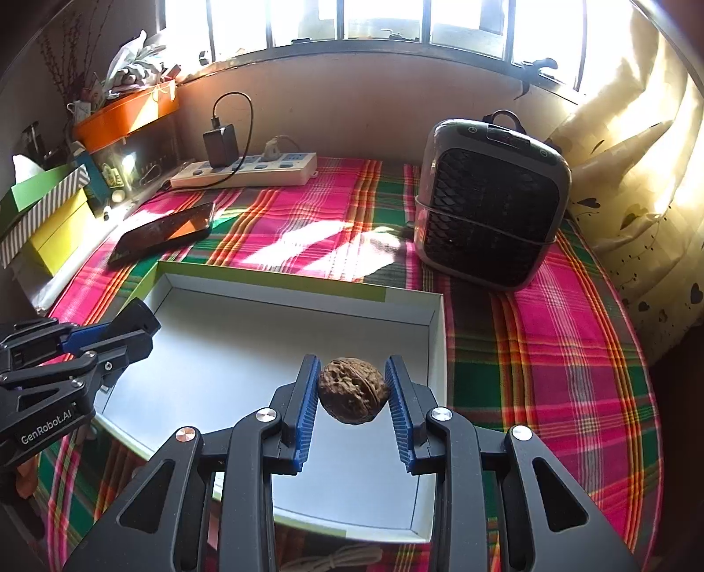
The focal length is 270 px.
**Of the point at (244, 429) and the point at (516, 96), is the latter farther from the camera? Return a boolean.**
True

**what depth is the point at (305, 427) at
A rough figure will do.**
8 cm.

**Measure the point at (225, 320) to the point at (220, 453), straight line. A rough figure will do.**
15 cm.

